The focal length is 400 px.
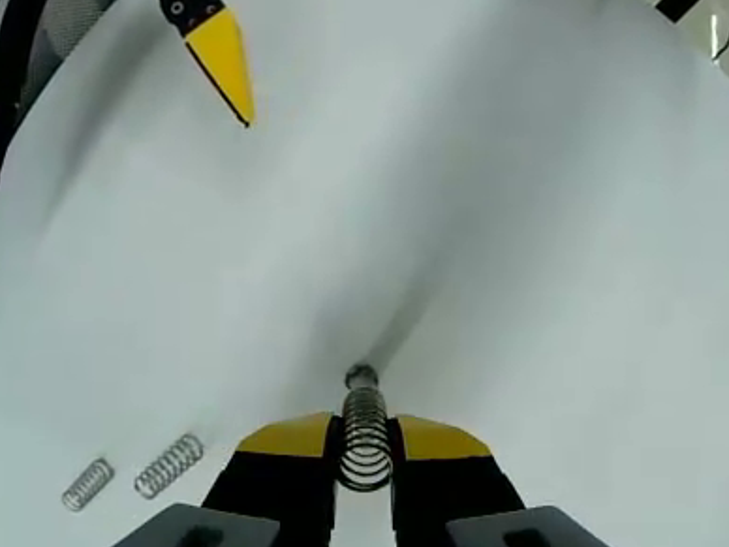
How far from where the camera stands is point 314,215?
0.205 meters

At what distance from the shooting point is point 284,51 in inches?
8.41

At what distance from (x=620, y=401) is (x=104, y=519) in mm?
338

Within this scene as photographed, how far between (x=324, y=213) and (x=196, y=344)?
98 mm

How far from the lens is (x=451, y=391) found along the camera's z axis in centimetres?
20.0

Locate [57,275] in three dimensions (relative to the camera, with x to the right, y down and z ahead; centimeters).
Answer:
(-19.1, 0.5, 19.5)

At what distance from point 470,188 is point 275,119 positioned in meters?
0.116

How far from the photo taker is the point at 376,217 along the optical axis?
20.7 cm

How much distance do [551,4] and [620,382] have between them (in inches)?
10.69

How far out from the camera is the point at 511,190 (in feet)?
0.693

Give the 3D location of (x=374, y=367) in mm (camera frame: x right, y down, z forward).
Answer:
(5, 48, 200)

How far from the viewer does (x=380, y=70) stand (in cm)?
21.5

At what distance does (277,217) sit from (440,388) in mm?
124

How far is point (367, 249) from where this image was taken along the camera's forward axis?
0.205 metres

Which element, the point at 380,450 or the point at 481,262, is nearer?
the point at 380,450

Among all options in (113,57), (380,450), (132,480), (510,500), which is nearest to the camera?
(510,500)

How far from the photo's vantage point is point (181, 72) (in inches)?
8.27

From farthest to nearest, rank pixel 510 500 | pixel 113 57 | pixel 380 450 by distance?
pixel 113 57, pixel 380 450, pixel 510 500

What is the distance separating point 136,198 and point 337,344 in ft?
0.468

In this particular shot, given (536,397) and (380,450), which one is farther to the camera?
(536,397)

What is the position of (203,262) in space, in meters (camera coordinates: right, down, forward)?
(-0.085, -0.005, 0.201)

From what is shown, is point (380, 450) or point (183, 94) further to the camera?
point (183, 94)

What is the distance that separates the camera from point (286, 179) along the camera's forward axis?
20.6 centimetres
